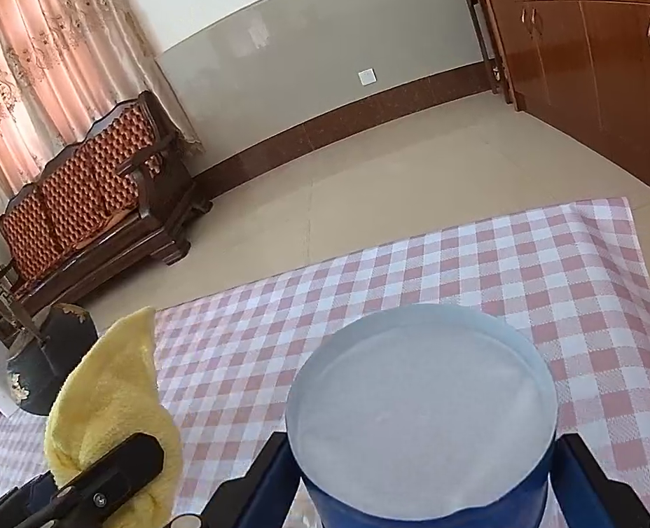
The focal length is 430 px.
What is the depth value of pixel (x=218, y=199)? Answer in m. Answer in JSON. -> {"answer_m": 2.64}
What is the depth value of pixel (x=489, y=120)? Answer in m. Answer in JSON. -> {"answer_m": 1.87}
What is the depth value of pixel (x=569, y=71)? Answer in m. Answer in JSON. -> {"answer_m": 1.18}
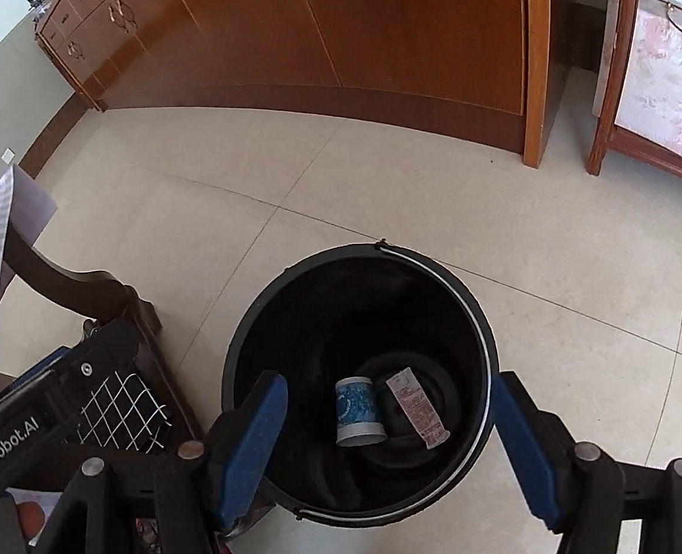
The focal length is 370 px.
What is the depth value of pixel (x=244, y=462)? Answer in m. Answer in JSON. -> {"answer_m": 0.08}
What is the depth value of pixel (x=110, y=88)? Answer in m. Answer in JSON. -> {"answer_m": 1.35}
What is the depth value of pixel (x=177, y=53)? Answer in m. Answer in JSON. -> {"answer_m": 0.86}
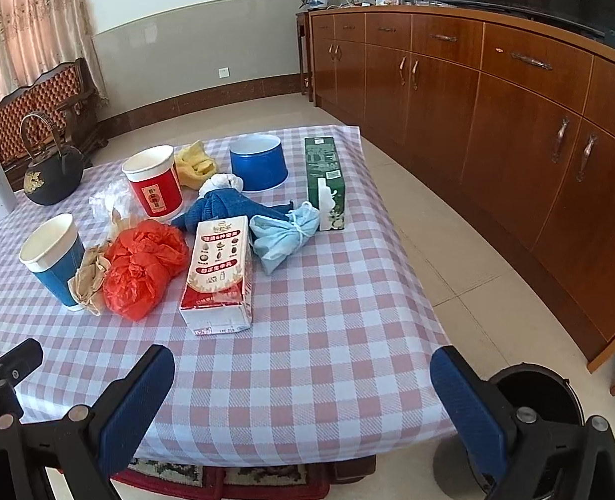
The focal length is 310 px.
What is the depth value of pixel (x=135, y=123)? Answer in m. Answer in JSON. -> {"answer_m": 2.24}
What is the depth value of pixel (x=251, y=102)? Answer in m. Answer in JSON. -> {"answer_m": 2.44}
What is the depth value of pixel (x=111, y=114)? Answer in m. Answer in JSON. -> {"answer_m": 2.12}
